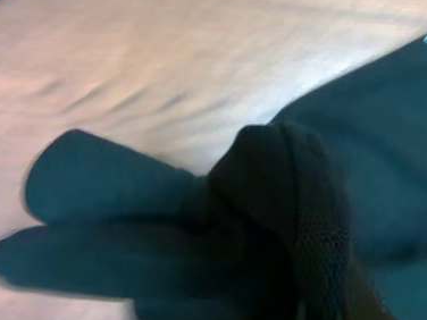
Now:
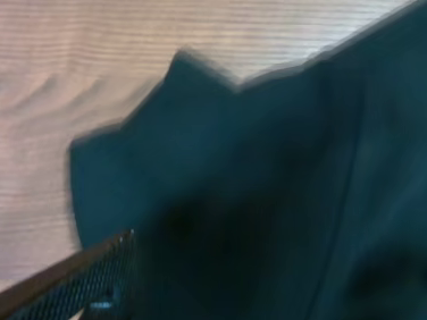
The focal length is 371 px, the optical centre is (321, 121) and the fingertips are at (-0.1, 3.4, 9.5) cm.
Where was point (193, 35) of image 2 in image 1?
[218, 64]
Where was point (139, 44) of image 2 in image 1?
[174, 67]
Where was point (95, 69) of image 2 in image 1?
[136, 83]
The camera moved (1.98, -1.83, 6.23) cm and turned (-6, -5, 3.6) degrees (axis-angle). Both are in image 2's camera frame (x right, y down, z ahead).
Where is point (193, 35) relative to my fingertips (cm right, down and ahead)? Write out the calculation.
In image 1: (218, 64)
Lens distortion: small
Without the rotation = (218, 64) rotated by (6, 5, -3.6) degrees = (246, 31)
Parallax in x = 246 - 193 = 53 px
Pixels from centre = 246 - 321 = -75 px
Depth = (focal length * move right - pixels from centre * move ahead) / parallax = (371 * 1.98 - (-75) * 6.23) / 53 = (734.58 - (-467.25)) / 53 = 1201.83 / 53 = 22.7 cm
Right of the camera = (x - centre x) * depth / focal length = (193 - 321) * 22.7 / 371 = -7.8 cm
Down from the camera = (y - centre y) * depth / focal length = (35 - 121) * 22.7 / 371 = -5.3 cm
From the fingertips = (right, down, depth) - fingertips = (-7.8, -5.3, 22.7) - (-0.1, 3.4, 9.5) = (-7.7, -8.7, 13.2) cm
Is that point where the fingertips would close? no
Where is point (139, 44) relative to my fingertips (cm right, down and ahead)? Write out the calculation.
In image 1: (174, 67)
Lens distortion: small
Without the rotation = (174, 67) rotated by (6, 5, -3.6) degrees = (204, 37)
Parallax in x = 204 - 139 = 65 px
Pixels from centre = 204 - 321 = -117 px
Depth = (focal length * move right - pixels from centre * move ahead) / parallax = (371 * 1.98 - (-117) * 6.23) / 65 = (734.58 - (-728.91)) / 65 = 1463.49 / 65 = 22.5 cm
Right of the camera ≈ -11.2 cm
Down from the camera ≈ -4.7 cm
From the fingertips = (right, down, depth) - fingertips = (-11.2, -4.7, 22.5) - (-0.1, 3.4, 9.5) = (-11.1, -8.1, 13.0) cm
Is that point where the fingertips would close? no
